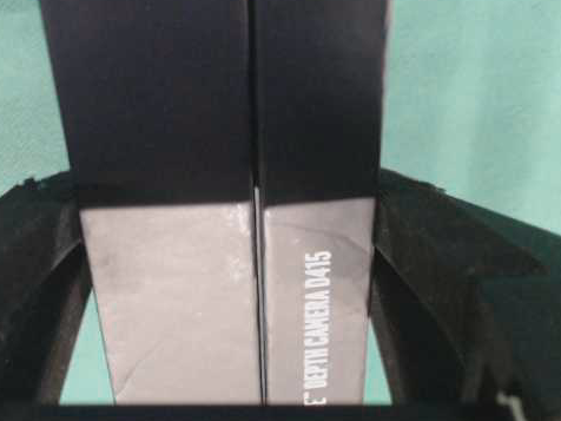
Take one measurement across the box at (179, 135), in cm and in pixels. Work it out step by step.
Physical span ≈ 2.9 cm
Edges: (67, 139), (250, 133)
Span in the image = √((250 − 67)² + (139 − 133)²) = 183 px
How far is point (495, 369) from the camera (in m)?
0.091
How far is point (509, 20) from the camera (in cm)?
22.1
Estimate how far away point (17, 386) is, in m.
0.124
